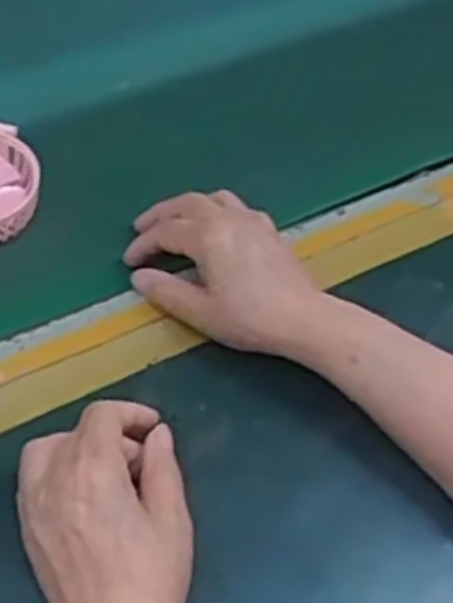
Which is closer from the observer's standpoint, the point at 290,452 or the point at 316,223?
the point at 290,452

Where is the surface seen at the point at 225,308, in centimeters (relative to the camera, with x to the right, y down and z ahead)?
(-0.1, 0.4, 54.9)

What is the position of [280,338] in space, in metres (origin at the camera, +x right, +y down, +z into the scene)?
(0.030, 0.021, 0.541)

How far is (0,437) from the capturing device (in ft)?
1.705

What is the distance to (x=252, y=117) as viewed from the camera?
31.23 inches

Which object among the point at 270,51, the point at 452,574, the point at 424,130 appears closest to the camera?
the point at 452,574

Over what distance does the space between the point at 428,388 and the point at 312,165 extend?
1.118ft

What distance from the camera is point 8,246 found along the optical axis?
0.618 m

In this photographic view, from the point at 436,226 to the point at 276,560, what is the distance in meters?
0.273

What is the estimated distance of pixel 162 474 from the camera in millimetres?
486

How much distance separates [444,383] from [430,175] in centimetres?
21.4

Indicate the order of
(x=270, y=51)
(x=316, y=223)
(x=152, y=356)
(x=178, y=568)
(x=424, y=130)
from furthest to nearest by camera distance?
1. (x=424, y=130)
2. (x=270, y=51)
3. (x=316, y=223)
4. (x=152, y=356)
5. (x=178, y=568)

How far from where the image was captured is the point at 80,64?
0.754m

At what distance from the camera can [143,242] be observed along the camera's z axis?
0.606 meters

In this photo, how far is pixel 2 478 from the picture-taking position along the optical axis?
51.3cm

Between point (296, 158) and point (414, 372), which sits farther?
point (296, 158)

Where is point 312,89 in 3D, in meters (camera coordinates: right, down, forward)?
(0.071, -0.175, 0.800)

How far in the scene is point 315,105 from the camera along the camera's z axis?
2.637 feet

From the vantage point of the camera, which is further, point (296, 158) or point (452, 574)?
point (296, 158)

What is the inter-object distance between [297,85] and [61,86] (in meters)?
0.195

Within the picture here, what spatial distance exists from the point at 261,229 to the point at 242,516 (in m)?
0.181

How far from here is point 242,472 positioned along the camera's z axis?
527 millimetres

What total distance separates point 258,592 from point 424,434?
0.126 m
